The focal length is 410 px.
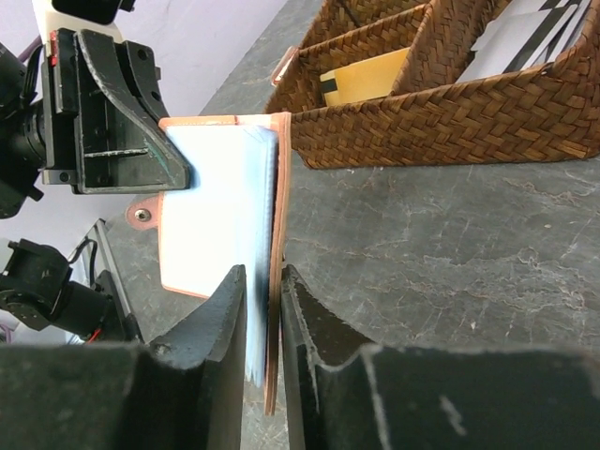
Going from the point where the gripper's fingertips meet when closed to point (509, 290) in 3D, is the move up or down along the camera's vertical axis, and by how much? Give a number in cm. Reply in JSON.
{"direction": "down", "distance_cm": 2.2}

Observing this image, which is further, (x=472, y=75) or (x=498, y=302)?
(x=472, y=75)

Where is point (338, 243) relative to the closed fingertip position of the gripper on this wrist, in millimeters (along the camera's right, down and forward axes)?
(46, -1, 206)

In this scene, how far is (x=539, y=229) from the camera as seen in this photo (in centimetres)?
25.8

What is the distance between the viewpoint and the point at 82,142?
0.235m

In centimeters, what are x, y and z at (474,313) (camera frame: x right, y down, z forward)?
(10.6, 5.4, 25.5)

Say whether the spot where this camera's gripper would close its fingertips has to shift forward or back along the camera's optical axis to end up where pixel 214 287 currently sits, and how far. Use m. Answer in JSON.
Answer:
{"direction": "forward", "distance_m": 0.059}

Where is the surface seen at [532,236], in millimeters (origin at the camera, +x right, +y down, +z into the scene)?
(142, 7, 258)

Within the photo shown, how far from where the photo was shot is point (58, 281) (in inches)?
18.76

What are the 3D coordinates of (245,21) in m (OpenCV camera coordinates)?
(-0.111, -0.409, 0.804)

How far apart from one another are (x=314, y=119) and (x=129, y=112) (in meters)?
0.168

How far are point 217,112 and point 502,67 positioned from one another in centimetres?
48.7

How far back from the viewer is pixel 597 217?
24.2 cm

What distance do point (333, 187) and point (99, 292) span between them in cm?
36.8

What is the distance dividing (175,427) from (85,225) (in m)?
0.853

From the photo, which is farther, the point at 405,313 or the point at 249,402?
the point at 249,402

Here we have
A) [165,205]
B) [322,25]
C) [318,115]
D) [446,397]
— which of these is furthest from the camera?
[322,25]

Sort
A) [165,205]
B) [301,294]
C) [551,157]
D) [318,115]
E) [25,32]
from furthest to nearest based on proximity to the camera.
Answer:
[25,32]
[318,115]
[551,157]
[165,205]
[301,294]

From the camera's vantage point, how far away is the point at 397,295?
0.293 m

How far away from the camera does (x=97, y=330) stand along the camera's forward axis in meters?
0.515

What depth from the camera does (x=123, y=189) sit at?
9.26 inches

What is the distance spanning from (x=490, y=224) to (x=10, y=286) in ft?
1.574

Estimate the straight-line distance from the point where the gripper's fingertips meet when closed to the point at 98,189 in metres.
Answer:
0.147

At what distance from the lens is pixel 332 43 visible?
1.284 ft

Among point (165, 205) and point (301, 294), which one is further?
point (165, 205)

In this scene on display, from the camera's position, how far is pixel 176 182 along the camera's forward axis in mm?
215

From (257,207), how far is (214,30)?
2.490 ft
